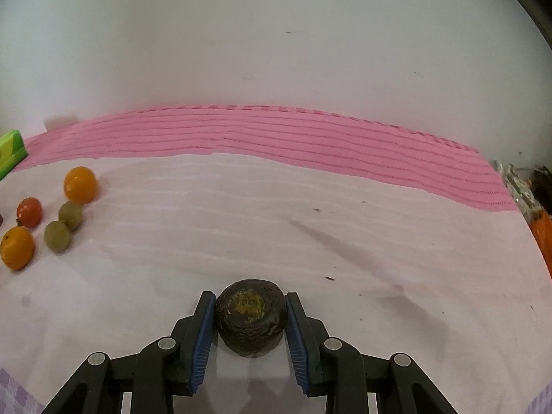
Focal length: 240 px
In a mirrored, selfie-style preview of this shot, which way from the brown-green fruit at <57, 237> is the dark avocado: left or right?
left
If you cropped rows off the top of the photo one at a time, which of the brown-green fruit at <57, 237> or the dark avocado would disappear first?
the brown-green fruit
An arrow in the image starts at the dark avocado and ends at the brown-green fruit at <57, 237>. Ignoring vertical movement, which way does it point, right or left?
left
